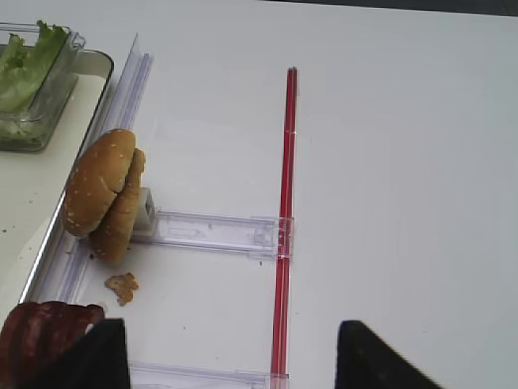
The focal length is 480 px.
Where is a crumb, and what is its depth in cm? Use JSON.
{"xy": [121, 287], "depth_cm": 37.3}
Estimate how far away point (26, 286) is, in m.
0.348
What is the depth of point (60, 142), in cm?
46.3
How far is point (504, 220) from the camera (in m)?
0.416
